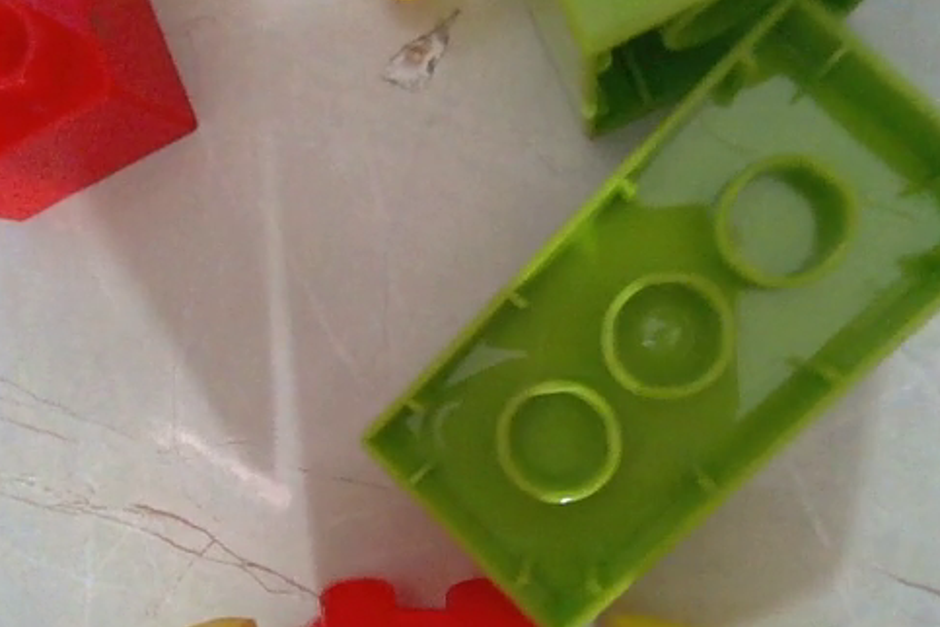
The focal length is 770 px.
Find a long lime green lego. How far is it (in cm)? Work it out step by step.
Pixel: (804, 211)
Edges: (463, 542), (922, 97)
Apparent size = sqrt((922 - 463)^2 + (542 - 97)^2) = 639 px
Actual size: about 6.3 cm
Depth = focal length * actual size / apparent size = 770 * 6.3 / 639 = 7.6 cm
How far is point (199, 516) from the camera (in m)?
0.106
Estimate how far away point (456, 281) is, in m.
0.096
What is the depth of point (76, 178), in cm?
10.2
